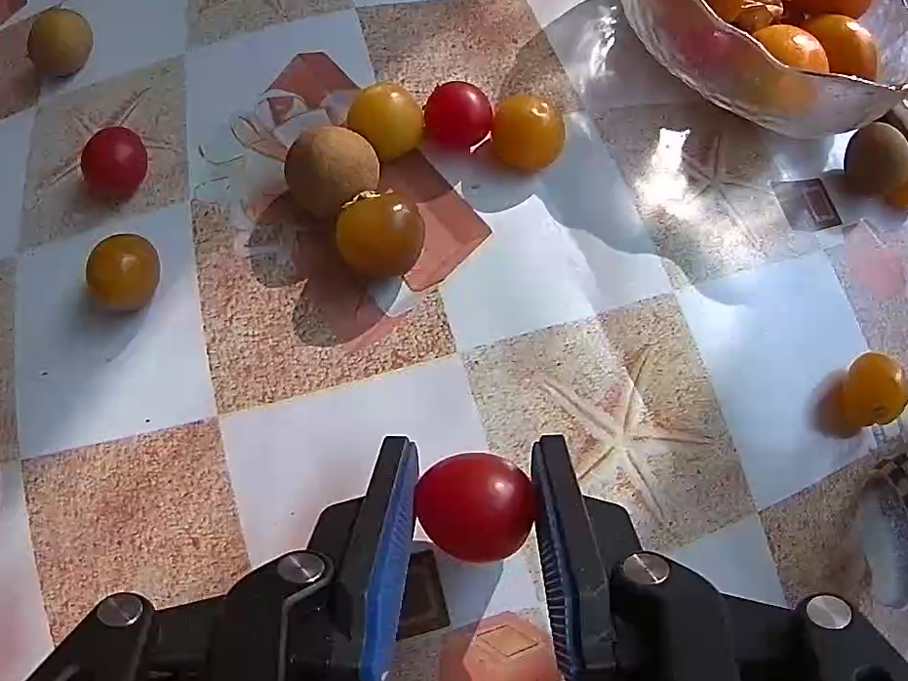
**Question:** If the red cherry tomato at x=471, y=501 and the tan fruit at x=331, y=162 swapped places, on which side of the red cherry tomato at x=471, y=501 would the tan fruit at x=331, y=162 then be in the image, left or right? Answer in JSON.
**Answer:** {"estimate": "right"}

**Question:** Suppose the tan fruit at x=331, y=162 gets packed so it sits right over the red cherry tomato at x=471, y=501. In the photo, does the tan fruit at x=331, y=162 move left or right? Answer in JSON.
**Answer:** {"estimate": "right"}

